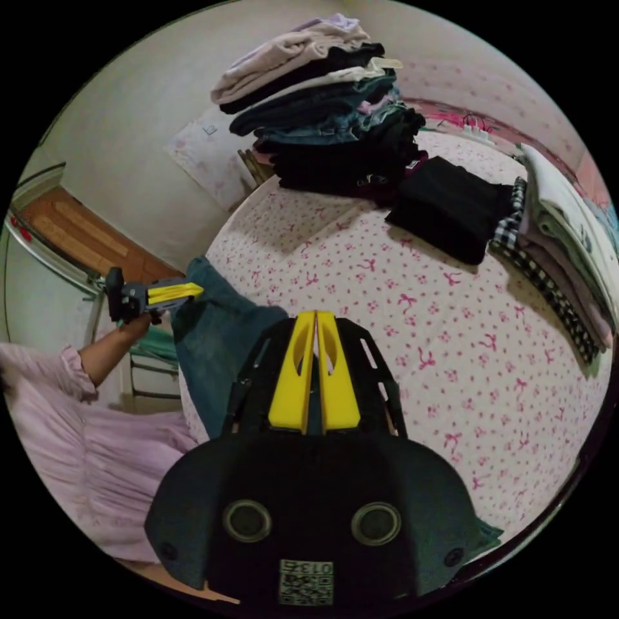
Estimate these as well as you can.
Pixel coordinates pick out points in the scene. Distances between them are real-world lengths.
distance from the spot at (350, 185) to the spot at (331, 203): 0.084 meters
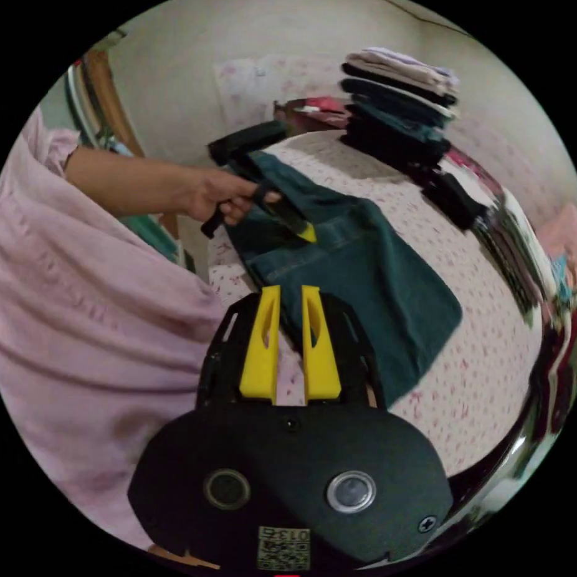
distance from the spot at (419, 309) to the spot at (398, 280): 0.080 meters
